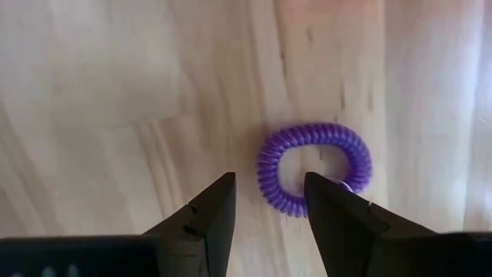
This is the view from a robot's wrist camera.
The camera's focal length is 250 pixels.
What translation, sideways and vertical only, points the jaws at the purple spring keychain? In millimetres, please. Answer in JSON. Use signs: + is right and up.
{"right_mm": 25, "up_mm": 17}
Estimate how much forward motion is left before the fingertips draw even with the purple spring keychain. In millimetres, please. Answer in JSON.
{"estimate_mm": 16}
